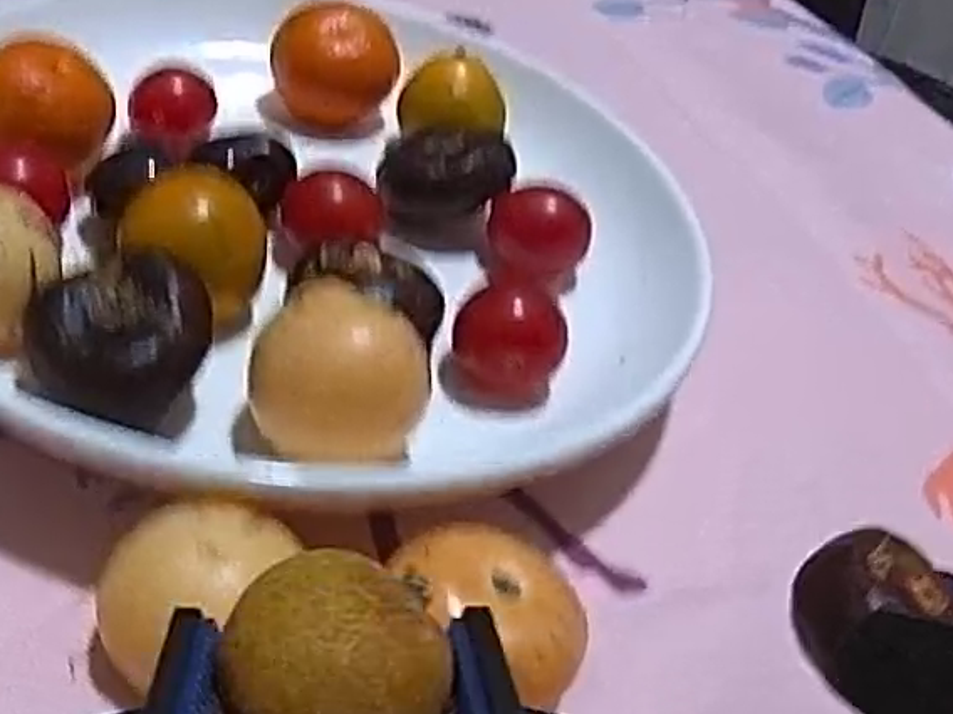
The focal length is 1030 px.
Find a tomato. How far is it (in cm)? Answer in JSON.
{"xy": [532, 233], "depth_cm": 29.9}
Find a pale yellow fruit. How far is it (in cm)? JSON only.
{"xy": [188, 552], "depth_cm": 19.2}
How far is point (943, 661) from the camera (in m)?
0.14
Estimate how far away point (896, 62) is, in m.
1.58
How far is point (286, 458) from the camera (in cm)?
23.0
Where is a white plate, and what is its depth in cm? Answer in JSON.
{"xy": [645, 287], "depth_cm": 29.9}
